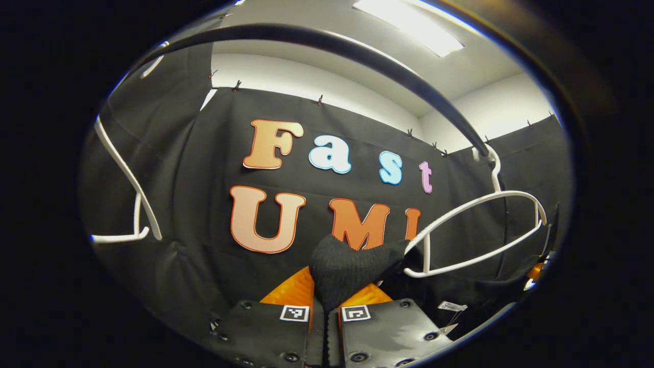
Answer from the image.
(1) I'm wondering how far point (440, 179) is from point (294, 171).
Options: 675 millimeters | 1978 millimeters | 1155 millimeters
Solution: 1155 millimeters
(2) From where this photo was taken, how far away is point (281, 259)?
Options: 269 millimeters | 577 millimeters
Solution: 577 millimeters
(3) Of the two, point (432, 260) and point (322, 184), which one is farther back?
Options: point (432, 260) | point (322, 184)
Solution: point (432, 260)
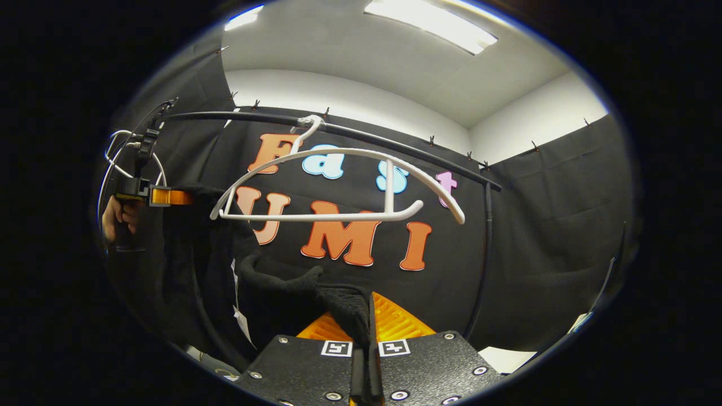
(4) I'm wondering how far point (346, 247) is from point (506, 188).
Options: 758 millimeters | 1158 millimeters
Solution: 1158 millimeters
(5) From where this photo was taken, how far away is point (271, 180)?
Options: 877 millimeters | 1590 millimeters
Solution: 877 millimeters
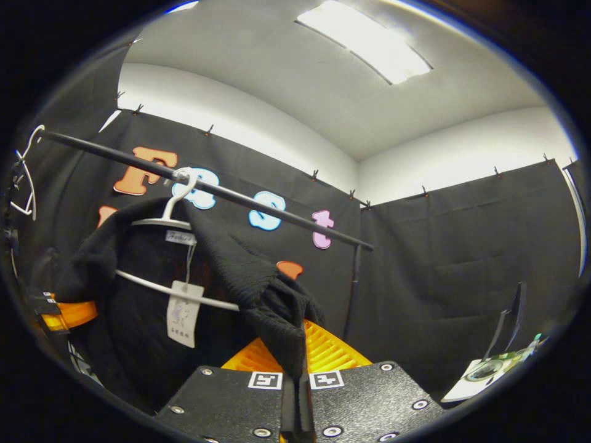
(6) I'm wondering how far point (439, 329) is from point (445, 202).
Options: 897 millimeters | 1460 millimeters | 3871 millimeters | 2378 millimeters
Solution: 897 millimeters
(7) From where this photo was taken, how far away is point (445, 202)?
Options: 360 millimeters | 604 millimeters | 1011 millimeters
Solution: 1011 millimeters
